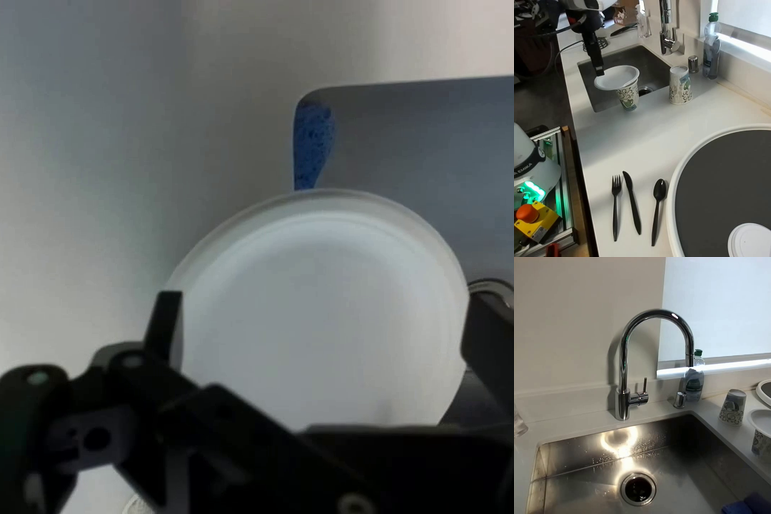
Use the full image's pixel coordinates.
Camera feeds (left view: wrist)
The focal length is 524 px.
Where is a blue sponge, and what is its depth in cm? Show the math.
Pixel: (315, 139)
Edges: (293, 143), (332, 145)
Span in pixels = sqrt((332 - 293)**2 + (145 - 143)**2) = 39 px
True span ~ 2.6 cm
Depth = focal length * true span / span in pixels = 524 * 2.6 / 39 = 34.9 cm
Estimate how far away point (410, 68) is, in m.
0.33
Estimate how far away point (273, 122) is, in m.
0.32
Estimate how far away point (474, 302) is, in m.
0.16
